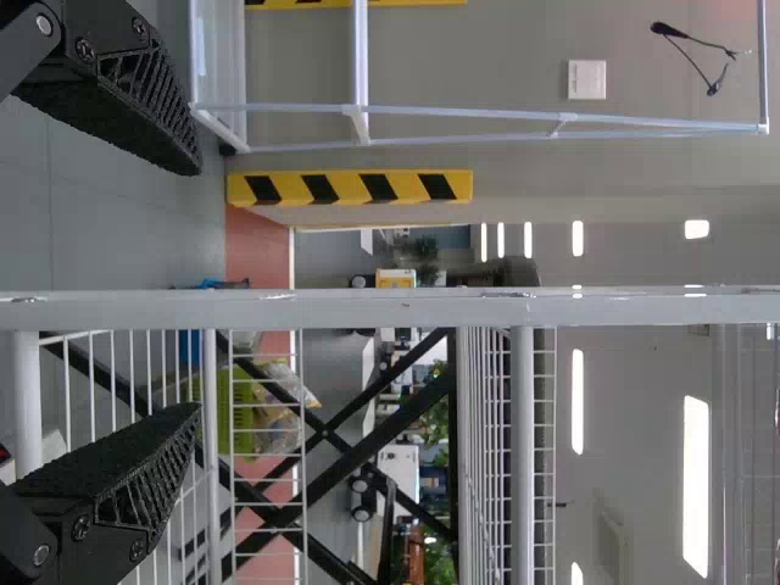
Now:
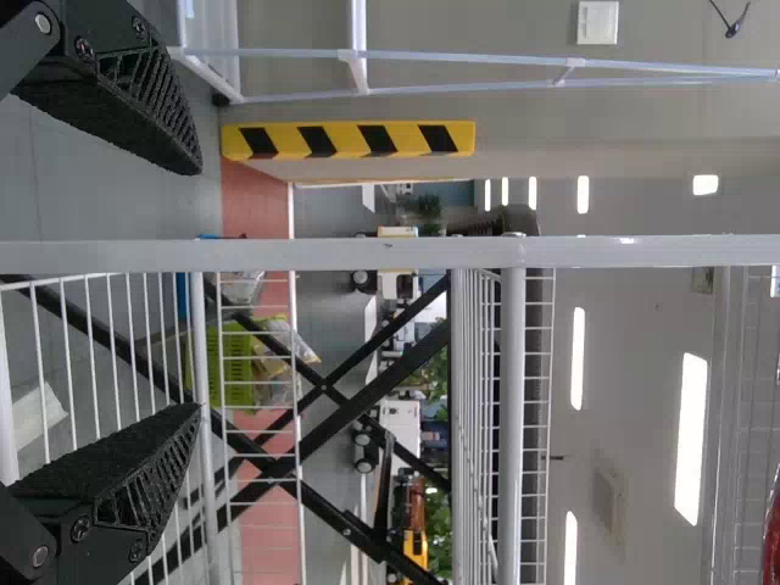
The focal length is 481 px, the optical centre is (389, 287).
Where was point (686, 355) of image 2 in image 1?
[687, 398]
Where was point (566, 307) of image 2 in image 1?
[565, 353]
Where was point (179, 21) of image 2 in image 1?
[192, 79]
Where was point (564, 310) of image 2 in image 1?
[564, 356]
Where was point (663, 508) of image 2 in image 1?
[672, 558]
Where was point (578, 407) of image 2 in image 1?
[579, 451]
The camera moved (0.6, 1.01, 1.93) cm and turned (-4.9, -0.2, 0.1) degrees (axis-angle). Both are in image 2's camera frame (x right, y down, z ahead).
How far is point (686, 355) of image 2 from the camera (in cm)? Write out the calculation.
Same point in image 1: (687, 398)
Lens distortion: small
With the camera's turn undone = (687, 398) rotated by (4.9, 0.2, -0.1) degrees = (685, 355)
Parallax in x = 685 - 686 = -1 px, too small to triangulate
Depth ~ 309.7 cm
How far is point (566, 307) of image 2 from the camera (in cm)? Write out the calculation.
Same point in image 1: (565, 353)
Lens distortion: small
With the camera's turn undone = (565, 353) rotated by (4.9, 0.2, -0.1) degrees = (566, 311)
Parallax in y = 311 - 307 = 4 px, too small to triangulate
Depth ~ 526.7 cm
